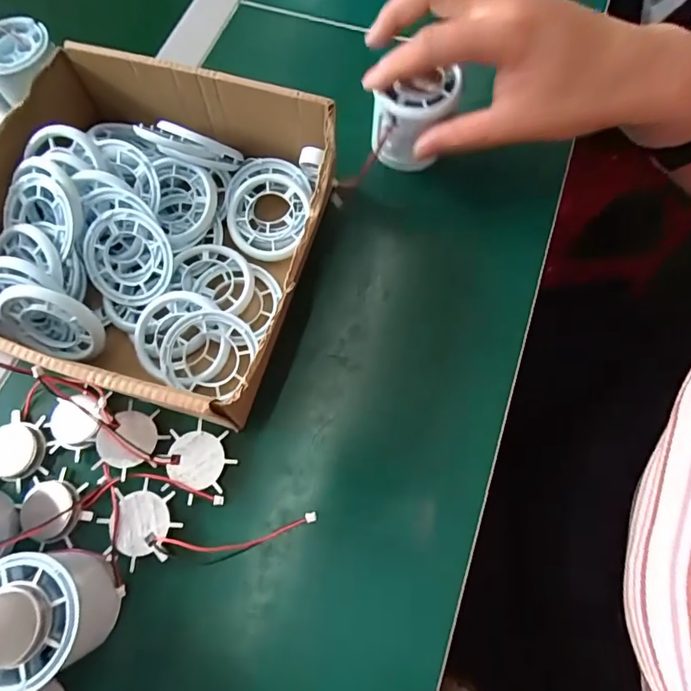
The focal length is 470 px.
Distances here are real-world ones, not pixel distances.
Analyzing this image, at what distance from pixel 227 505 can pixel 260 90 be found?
241 mm

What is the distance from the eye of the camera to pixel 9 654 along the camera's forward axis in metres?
0.189

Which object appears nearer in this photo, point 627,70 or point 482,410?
point 627,70

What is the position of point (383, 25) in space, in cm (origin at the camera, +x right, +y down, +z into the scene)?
(2.1, -19.2, 28.1)

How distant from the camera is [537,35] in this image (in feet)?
0.803

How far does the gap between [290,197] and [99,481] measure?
0.689ft

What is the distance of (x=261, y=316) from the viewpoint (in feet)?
0.976

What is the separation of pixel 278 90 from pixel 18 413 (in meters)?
0.247

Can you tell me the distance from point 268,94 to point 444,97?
10.9 cm

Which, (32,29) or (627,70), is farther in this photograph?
(32,29)

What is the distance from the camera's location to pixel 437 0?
0.873 feet

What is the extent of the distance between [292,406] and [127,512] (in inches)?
4.26

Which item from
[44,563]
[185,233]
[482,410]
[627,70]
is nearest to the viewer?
[44,563]

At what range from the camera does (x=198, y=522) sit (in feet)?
0.835

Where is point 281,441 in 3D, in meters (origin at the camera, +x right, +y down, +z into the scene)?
(-0.040, 0.057, 0.280)

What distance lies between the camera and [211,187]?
0.299 m

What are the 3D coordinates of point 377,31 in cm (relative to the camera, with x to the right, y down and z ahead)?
(1.8, -19.2, 28.5)

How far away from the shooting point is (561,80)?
0.804ft

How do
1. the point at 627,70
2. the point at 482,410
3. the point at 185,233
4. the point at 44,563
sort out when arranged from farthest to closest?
the point at 482,410, the point at 185,233, the point at 627,70, the point at 44,563

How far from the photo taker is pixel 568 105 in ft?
0.840

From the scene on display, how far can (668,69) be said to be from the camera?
0.849ft

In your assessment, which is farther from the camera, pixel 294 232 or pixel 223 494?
pixel 294 232

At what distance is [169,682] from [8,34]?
0.452 metres
